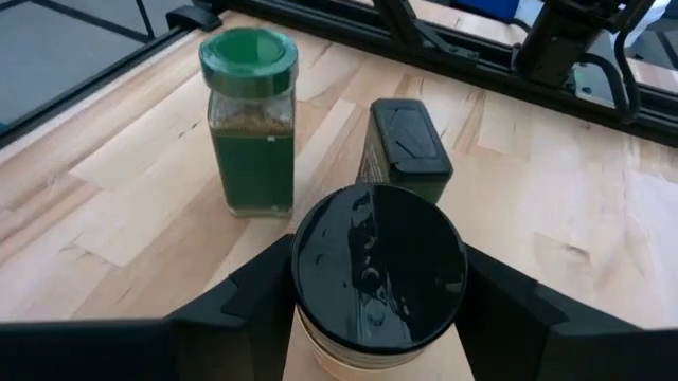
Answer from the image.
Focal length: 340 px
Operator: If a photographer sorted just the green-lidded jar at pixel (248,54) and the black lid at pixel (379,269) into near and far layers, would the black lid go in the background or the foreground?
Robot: the foreground
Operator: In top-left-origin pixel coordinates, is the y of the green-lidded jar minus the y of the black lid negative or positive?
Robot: negative
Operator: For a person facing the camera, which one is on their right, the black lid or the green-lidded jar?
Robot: the green-lidded jar
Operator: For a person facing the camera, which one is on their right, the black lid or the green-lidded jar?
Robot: the green-lidded jar
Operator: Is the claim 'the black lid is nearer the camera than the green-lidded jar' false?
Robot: no
